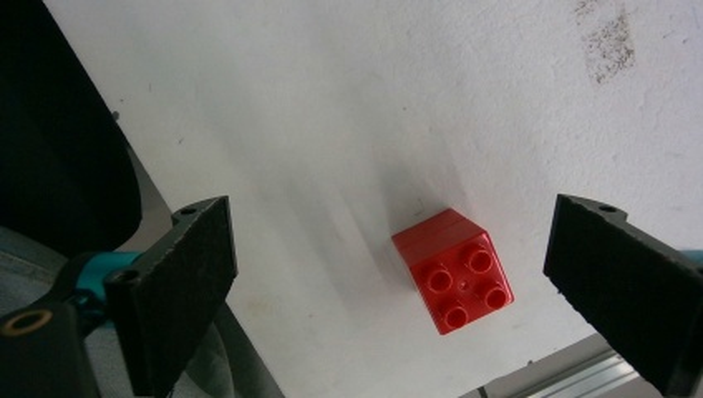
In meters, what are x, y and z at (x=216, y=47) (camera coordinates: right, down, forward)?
(-0.054, -0.061, 0.145)

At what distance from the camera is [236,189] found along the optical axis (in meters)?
0.156

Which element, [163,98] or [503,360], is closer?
[163,98]

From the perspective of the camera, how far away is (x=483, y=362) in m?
0.184

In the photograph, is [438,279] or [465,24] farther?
[465,24]

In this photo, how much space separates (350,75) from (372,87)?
0.010 m

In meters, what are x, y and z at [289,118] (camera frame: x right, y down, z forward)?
(-0.026, -0.034, 0.153)

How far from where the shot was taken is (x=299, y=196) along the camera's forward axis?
159mm

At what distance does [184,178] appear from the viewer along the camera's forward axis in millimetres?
153

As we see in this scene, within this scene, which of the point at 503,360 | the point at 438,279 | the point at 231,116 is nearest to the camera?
the point at 438,279

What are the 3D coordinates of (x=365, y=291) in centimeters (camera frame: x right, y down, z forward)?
(0.7, 4.4, 17.0)

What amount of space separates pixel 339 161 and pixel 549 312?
132mm

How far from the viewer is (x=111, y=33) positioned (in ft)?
0.461

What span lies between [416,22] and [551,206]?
0.106 meters

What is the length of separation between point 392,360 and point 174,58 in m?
0.168

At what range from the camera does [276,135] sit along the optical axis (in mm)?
153

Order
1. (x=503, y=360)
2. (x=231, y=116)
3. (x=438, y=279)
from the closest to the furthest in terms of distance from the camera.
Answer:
1. (x=438, y=279)
2. (x=231, y=116)
3. (x=503, y=360)

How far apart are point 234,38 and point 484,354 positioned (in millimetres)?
188

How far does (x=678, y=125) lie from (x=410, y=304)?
0.155 m

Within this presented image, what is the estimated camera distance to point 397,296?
172 mm

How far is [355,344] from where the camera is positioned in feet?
0.572

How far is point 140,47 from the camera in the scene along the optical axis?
0.467 feet
